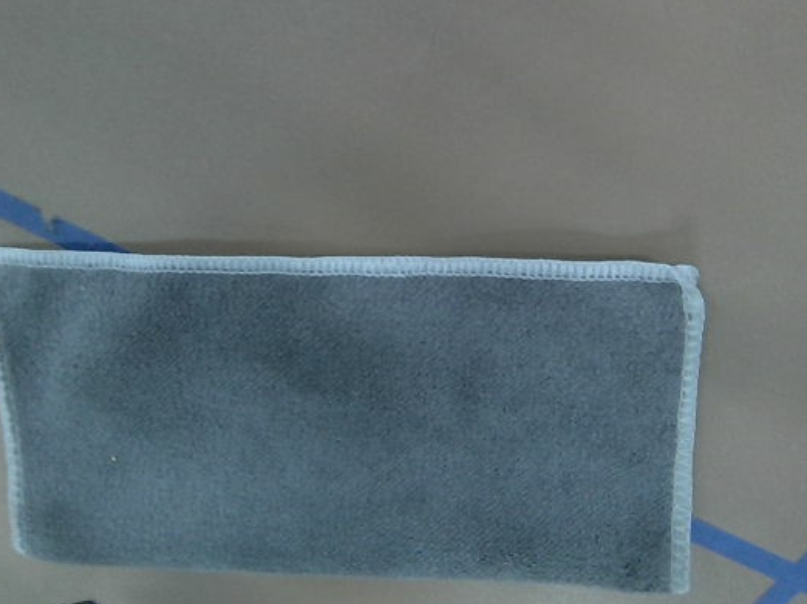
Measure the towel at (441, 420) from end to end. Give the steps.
Actual size: about 24.5 cm
Opposite edges: (0, 410), (694, 427)
Size in the image = sqrt((694 - 0)^2 + (427 - 410)^2) = 694 px
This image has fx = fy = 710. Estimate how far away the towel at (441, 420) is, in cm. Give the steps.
Distance from the camera = focal length * actual size / size in the image = 710 * 24.5 / 694 = 25.1 cm
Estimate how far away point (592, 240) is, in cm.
21.8
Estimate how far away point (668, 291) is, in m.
0.220
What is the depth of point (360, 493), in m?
0.257
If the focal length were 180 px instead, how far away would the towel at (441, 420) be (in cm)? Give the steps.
Distance from the camera = focal length * actual size / size in the image = 180 * 24.5 / 694 = 6.4 cm
